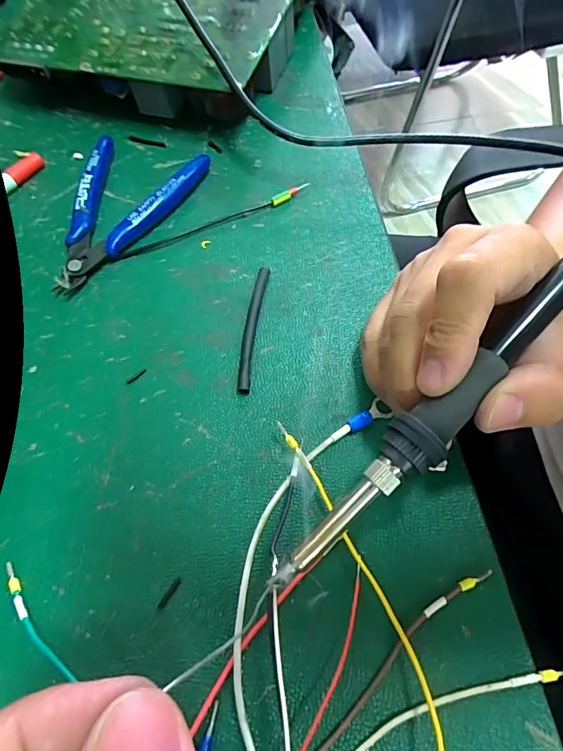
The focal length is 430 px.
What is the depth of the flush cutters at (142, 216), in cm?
26.6
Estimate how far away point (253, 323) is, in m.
0.226
